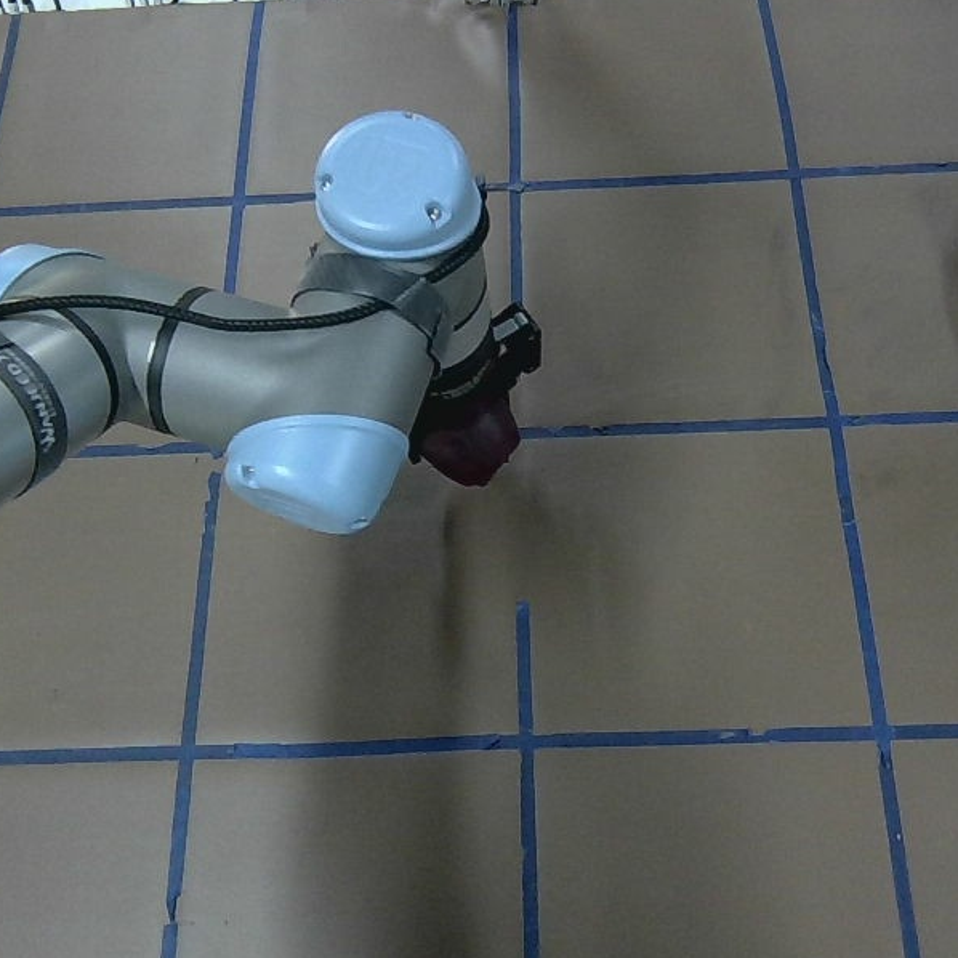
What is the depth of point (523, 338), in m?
0.74
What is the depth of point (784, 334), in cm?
90.7
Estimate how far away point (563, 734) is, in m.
0.79
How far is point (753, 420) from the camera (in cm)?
87.4
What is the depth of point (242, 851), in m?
0.77
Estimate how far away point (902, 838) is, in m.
0.75
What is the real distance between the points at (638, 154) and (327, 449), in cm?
59.2
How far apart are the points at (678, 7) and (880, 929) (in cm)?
80.1
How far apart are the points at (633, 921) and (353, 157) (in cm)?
51.6
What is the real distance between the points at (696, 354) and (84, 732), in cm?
54.6
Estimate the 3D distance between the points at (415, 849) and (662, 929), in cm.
17.1
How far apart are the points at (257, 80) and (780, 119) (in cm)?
48.2
